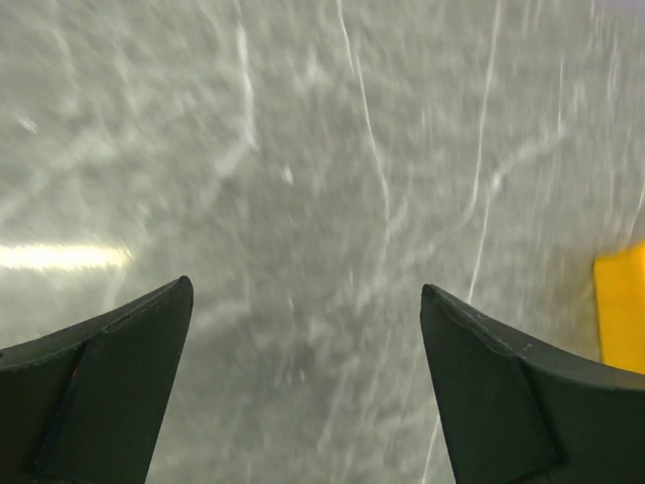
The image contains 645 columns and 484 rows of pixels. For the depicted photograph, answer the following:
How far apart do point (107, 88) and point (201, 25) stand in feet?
0.292

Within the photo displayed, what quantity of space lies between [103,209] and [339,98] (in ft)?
0.696

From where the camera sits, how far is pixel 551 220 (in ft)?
1.465

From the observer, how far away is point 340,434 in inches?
12.41

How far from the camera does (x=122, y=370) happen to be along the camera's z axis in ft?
0.321

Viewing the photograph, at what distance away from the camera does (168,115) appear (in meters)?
0.289

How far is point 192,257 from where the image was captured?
0.285 m

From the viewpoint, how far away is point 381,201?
0.355 meters

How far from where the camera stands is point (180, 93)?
0.294m

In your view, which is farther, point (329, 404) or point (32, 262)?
point (329, 404)

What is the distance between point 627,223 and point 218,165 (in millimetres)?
520

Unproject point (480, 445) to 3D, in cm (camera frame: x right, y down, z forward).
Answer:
(3.8, 4.8, 9.3)

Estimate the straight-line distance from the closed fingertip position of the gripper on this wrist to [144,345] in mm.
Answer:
60

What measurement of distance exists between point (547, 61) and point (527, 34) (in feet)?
0.136

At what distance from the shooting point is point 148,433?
4.47 inches

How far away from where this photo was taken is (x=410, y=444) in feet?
1.117

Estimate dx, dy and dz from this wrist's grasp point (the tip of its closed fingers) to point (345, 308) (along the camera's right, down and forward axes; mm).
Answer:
(26, 35, 180)

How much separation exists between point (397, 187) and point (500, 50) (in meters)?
0.228

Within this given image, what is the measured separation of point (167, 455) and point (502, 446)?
25.2cm

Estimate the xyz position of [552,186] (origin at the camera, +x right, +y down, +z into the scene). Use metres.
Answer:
(0.269, -0.068, 0.454)

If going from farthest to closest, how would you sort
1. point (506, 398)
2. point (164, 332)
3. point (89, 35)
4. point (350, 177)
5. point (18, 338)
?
point (350, 177), point (89, 35), point (18, 338), point (164, 332), point (506, 398)

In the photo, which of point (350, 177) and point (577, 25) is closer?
point (350, 177)

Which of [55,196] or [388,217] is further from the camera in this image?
[388,217]

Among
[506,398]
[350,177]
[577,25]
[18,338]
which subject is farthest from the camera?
[577,25]

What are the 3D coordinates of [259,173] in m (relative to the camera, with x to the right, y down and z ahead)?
(-0.049, -0.056, 0.312)

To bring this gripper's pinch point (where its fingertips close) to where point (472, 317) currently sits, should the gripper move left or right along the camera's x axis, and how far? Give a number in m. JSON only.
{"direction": "right", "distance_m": 0.047}

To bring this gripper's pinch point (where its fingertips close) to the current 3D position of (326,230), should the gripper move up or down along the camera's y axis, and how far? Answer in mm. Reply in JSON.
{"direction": "up", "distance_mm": 29}
